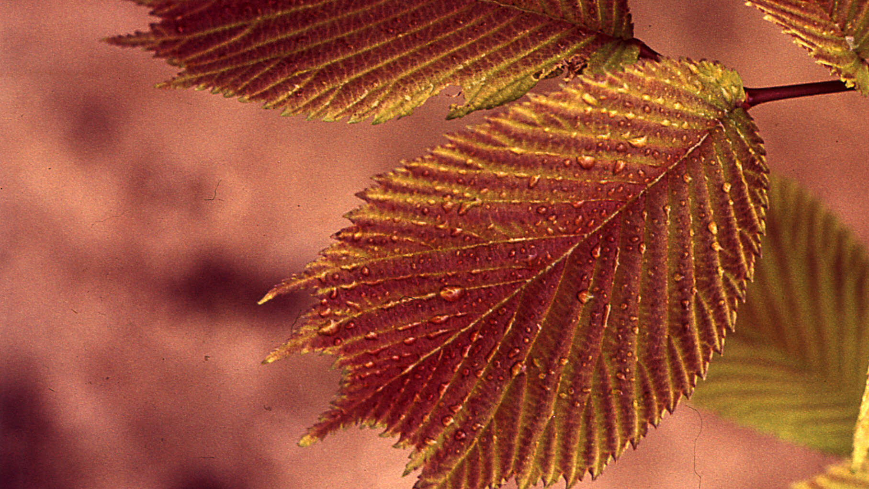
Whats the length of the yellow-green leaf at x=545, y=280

0.103 metres.

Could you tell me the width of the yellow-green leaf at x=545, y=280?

0.066 metres.

